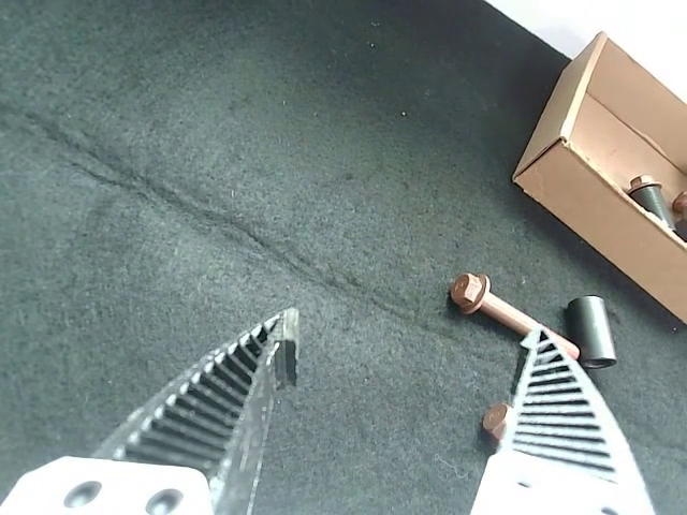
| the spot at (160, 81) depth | 266 mm |
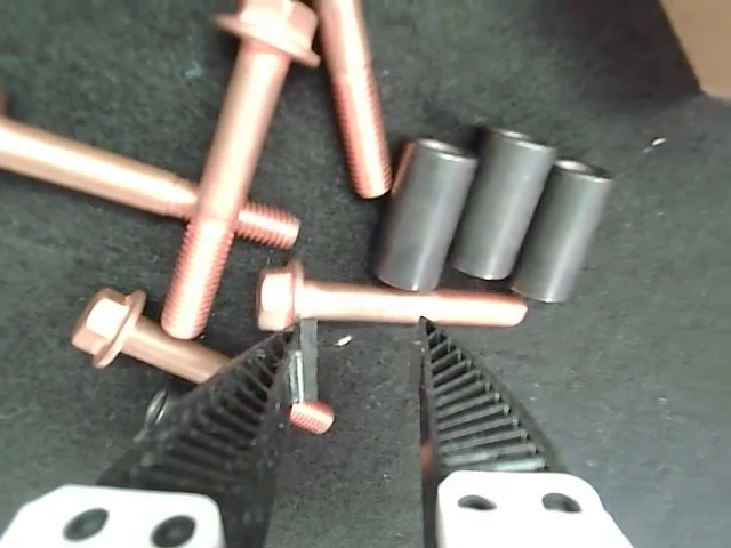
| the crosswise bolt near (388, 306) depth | 132 mm |
